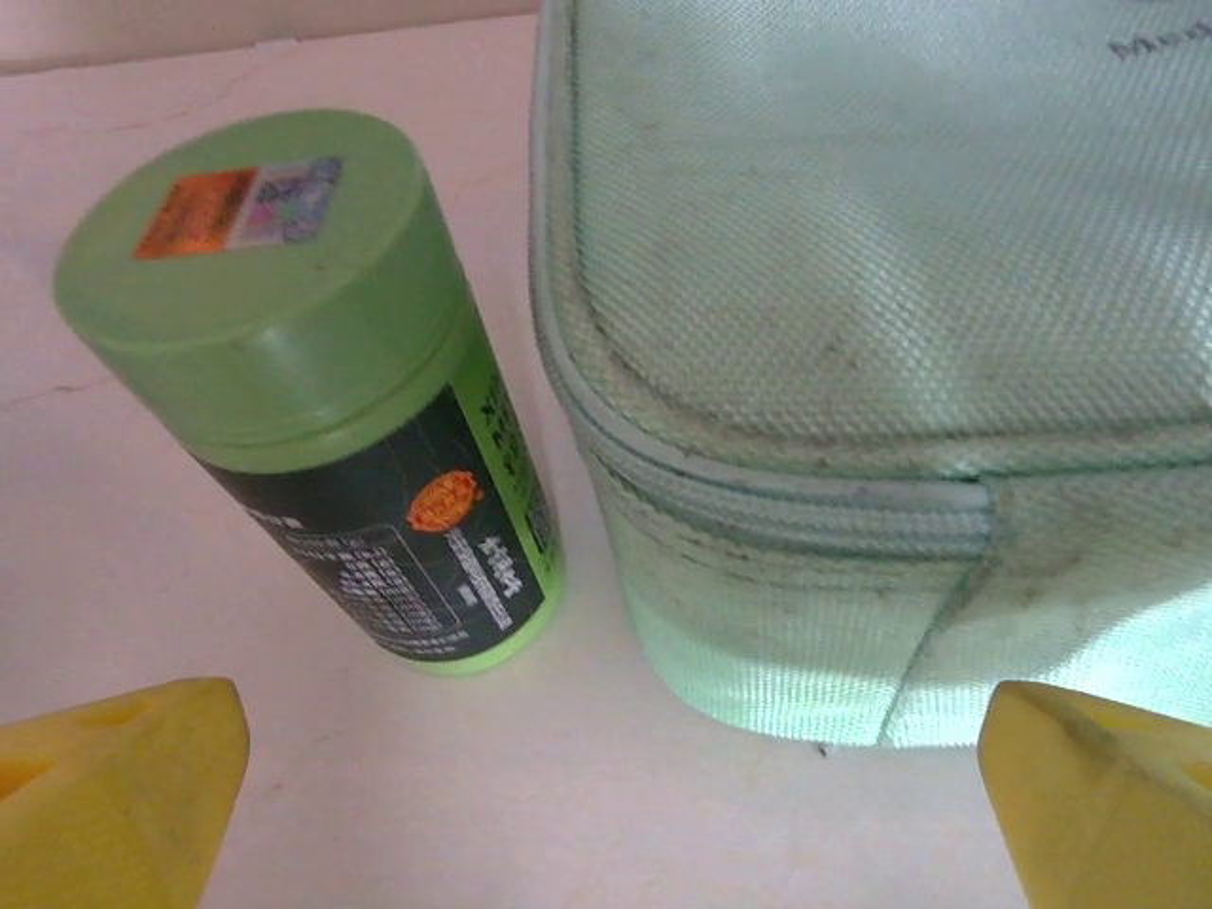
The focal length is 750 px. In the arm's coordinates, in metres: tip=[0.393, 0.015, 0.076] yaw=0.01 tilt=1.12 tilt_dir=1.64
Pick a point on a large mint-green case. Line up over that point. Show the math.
Large mint-green case: at (891, 341)
Spot straight below the gripper: (649, 823)
Offset right in the image ≈ 0.036 m
Offset up in the image ≈ 0.036 m
Image right, in the arm's axes = (cos(yaw), sin(yaw)) = (cos(0.01), sin(0.01)) = (1.000, 0.010)
Image up, in the arm's axes = (-sin(yaw), cos(yaw)) = (-0.010, 1.000)
Move = offset right × image right + offset up × image up = 0.036 × (1.000, 0.010) + 0.036 × (-0.010, 1.000) = (0.036, 0.036) m
Target = tip + move = (0.393, 0.015) + (0.036, 0.036) = (0.429, 0.051) m
Length of the move = √(0.036² + 0.036²) = 0.051 m
Lined up already (within 0.02 m)? 0.051 ≥ 0.02, so no
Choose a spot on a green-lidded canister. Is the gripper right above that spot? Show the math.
Green-lidded canister: at (341, 398)
Spot straight below the gripper: (649, 823)
Offset right in the image ≈ -0.032 m
Offset up in the image ≈ 0.033 m
Image right, in the arm's axes = (cos(yaw), sin(yaw)) = (cos(0.01), sin(0.01)) = (1.000, 0.010)
Image up, in the arm's axes = (-sin(yaw), cos(yaw)) = (-0.010, 1.000)
Move = offset right × image right + offset up × image up = -0.032 × (1.000, 0.010) + 0.033 × (-0.010, 1.000) = (-0.032, 0.033) m
Target = tip + move = (0.393, 0.015) + (-0.032, 0.033) = (0.361, 0.048) m
Length of the move = √((-0.032)² + 0.033²) = 0.046 m
Lined up (within 0.02 m)? 0.046 ≥ 0.02, so no
